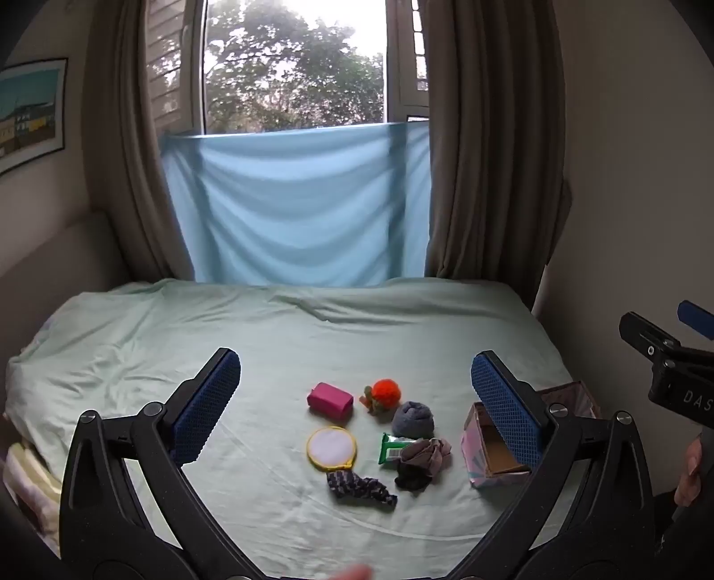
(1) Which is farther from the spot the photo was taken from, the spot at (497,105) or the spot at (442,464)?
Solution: The spot at (497,105).
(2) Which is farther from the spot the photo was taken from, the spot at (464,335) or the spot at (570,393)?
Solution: The spot at (464,335).
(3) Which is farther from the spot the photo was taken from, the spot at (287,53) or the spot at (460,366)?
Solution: The spot at (287,53).
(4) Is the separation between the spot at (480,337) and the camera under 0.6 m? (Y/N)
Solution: N.
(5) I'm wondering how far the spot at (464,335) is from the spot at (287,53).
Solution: 1.392 m.
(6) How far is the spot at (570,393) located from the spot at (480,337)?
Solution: 0.395 m.
